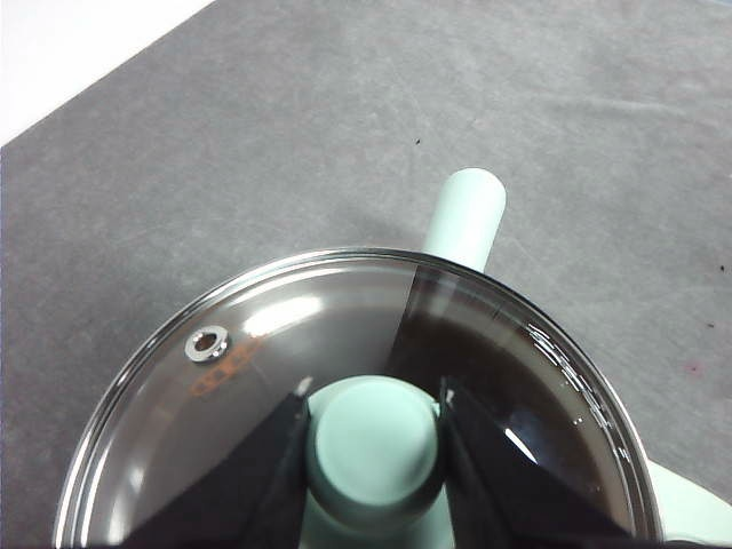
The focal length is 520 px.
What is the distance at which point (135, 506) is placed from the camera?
146 mm

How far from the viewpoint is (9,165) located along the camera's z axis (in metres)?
0.409

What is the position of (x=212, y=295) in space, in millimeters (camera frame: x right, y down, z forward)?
(-53, 7, 170)

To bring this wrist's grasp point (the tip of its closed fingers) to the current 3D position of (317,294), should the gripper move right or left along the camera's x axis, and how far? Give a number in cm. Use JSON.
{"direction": "left", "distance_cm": 2.1}

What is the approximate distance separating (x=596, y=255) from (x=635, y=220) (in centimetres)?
4.9

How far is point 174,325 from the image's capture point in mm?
164

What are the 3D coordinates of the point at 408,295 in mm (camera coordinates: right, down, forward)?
(12, 7, 178)

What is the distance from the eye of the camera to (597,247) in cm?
37.1

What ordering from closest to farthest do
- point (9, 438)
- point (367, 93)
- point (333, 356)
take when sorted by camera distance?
point (333, 356) → point (9, 438) → point (367, 93)

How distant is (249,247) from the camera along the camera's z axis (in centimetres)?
36.7

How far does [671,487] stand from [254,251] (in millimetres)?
278

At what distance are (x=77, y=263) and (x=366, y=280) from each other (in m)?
0.267

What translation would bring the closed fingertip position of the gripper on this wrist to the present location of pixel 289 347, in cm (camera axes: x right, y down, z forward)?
(-2.9, -0.6, 4.9)

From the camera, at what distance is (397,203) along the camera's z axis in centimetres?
39.4

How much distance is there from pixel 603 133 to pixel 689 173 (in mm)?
73

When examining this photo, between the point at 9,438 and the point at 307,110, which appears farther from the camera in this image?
the point at 307,110

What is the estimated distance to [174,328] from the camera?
164mm

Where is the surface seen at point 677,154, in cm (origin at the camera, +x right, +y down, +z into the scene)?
(24.6, -9.8, 42.4)

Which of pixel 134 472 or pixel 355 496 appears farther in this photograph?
pixel 134 472

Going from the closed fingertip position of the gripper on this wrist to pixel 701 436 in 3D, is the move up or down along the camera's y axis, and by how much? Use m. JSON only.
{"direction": "down", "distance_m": 0.062}

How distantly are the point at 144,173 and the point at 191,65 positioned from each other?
13.9cm

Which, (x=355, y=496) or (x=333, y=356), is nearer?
(x=355, y=496)

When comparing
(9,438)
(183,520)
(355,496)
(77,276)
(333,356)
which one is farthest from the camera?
(77,276)

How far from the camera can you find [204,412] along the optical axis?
16.0 centimetres

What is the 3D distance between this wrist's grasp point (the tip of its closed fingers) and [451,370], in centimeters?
5.0

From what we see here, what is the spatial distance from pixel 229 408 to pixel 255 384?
0.035ft

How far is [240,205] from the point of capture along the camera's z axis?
389mm
